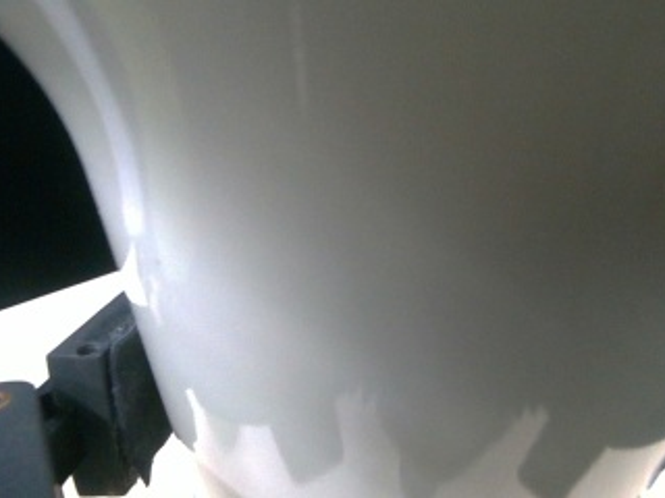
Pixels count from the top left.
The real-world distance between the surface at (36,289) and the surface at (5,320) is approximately 2.7 in.
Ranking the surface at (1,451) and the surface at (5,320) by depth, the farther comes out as the surface at (5,320).
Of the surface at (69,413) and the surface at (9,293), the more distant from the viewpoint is the surface at (9,293).
